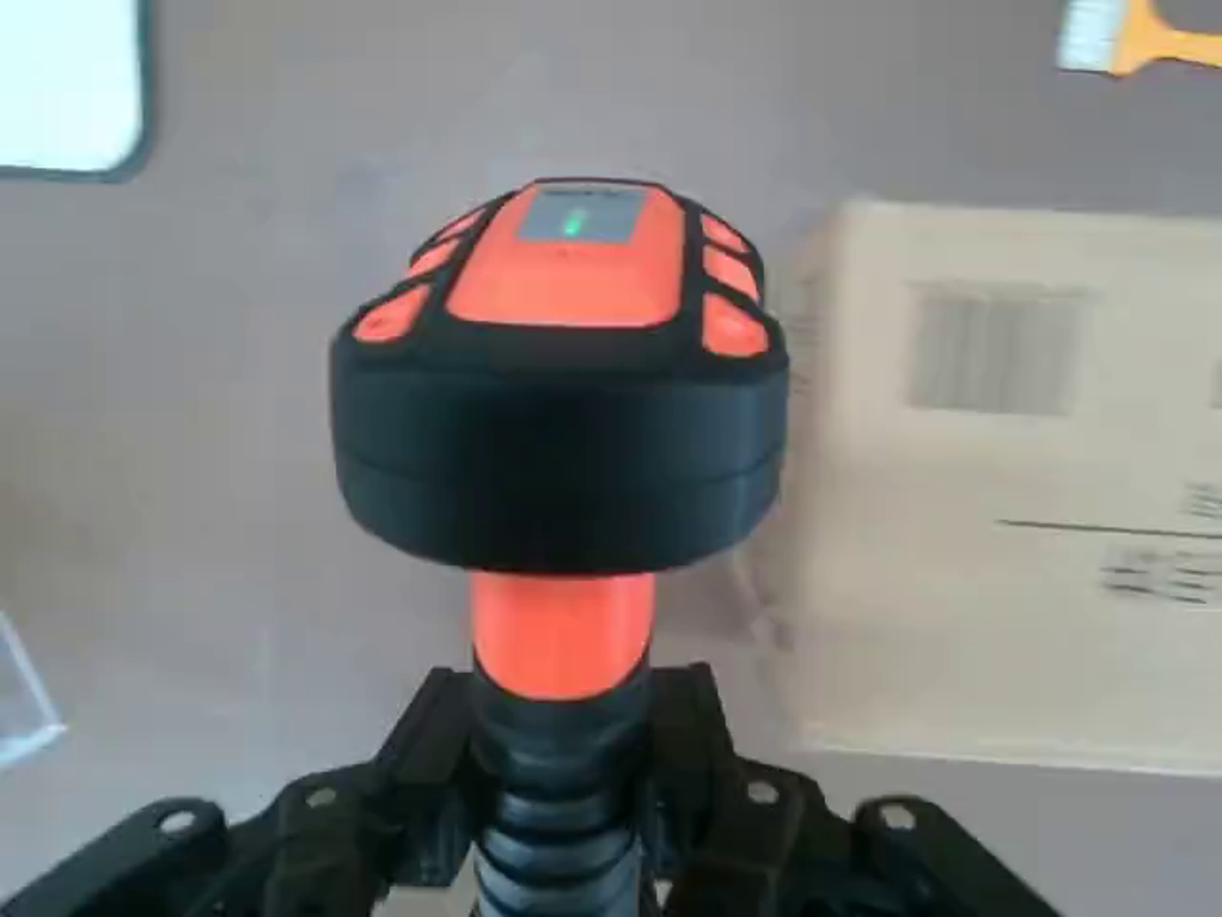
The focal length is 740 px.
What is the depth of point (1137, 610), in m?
0.261
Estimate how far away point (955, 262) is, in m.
0.240
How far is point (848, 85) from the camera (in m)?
0.446
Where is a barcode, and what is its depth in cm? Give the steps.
Position in the image: (995, 348)
Opposite edges: (916, 342), (1076, 352)
Apparent size = sqrt((1076 - 916)^2 + (352 - 342)^2) = 160 px
True size: about 5.4 cm
Distance = focal length * true size / apparent size = 740 * 5.4 / 160 = 25.0 cm
